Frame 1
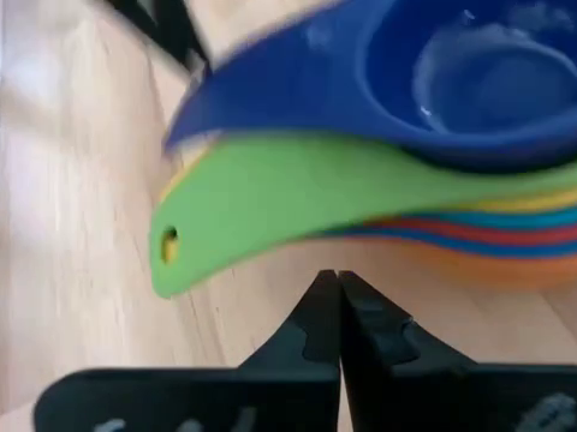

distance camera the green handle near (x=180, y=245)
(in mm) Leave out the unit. 96
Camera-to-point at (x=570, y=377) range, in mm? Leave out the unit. 33
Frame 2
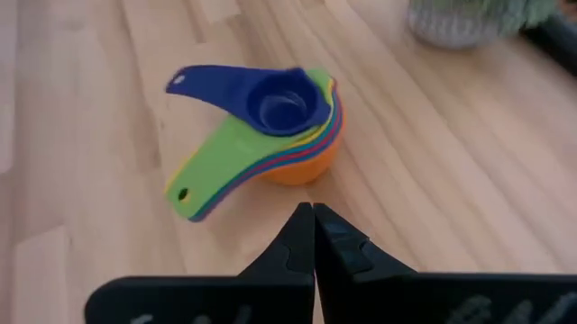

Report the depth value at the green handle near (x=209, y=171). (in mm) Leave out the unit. 196
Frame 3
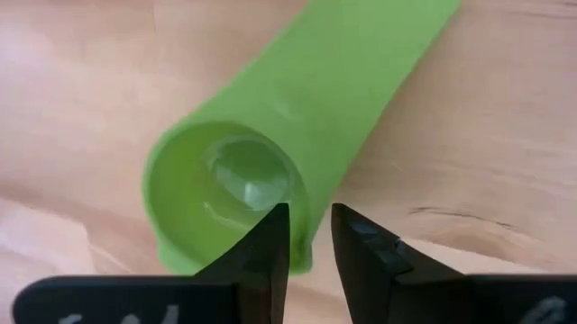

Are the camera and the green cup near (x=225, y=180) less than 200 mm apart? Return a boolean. True
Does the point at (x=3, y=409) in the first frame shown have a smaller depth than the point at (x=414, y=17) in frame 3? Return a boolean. False
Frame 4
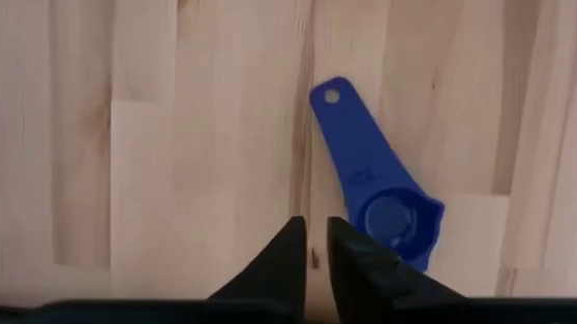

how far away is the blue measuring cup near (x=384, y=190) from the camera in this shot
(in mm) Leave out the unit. 207
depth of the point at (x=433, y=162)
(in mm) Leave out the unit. 224
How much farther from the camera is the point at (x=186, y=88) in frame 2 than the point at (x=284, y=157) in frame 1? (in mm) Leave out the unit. 143
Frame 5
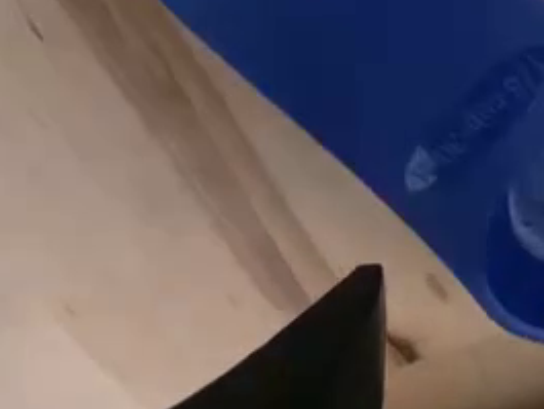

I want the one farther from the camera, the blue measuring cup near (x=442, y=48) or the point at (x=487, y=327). point at (x=487, y=327)
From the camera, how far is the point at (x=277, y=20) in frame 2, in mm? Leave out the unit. 359
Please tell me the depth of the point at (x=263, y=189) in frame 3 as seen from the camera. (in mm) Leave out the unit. 127
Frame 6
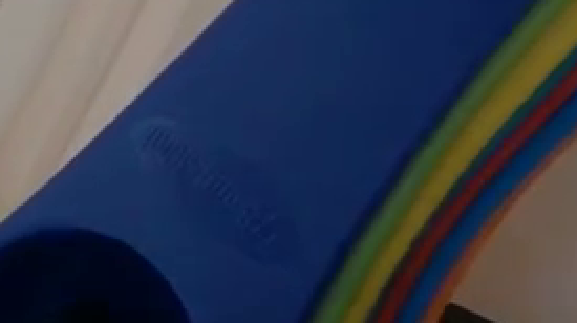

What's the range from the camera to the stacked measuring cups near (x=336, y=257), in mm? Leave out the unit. 77
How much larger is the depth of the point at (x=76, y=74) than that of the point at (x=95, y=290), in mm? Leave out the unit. 103
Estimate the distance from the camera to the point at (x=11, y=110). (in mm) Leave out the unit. 203
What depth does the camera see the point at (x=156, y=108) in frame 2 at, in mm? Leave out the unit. 309
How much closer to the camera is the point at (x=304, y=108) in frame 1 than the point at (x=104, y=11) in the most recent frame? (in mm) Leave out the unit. 122
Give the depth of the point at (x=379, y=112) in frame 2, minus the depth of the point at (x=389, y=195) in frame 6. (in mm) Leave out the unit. 207
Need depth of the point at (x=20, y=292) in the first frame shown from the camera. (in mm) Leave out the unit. 228
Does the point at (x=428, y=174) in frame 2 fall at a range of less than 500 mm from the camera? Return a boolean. True
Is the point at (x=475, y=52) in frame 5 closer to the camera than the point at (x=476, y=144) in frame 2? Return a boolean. True
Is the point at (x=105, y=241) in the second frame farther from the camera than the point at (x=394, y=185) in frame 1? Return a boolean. True
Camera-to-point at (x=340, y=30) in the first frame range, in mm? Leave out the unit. 80
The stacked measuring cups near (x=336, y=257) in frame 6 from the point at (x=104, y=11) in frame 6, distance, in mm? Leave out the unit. 149
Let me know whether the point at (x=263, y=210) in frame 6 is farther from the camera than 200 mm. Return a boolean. False
